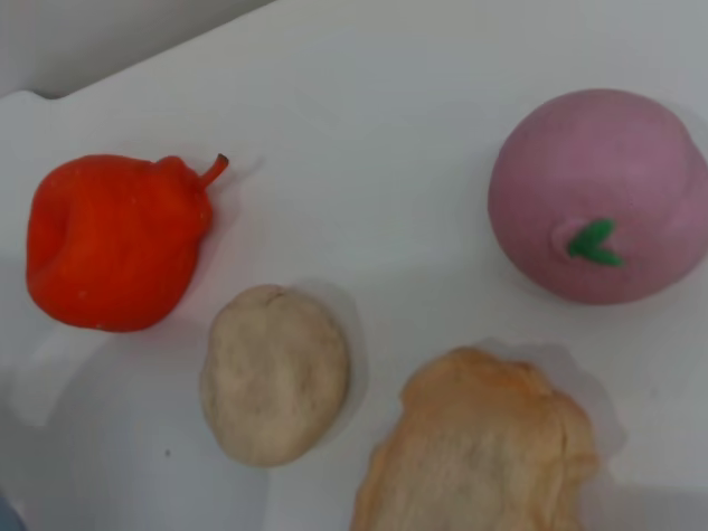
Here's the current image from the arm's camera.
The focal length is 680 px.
> Would the bread at (479, 445) be more than 0.09m from the camera in this shot?
Yes
> Which has the larger depth value, point (62, 201) or point (264, 45)?
Point (264, 45)
> Say the depth of point (160, 256).
0.296m
> Where along the depth axis is point (334, 285), counting from the camera?
0.277m
> Give me the range from the camera to point (361, 164).
0.289m
> From the camera's point of view, is point (48, 477) more than 0.2m away?
Yes
> What's the 3D distance point (264, 45) to the bread at (479, 445)?
0.245m
> Depth reading at point (550, 20)?
0.259m
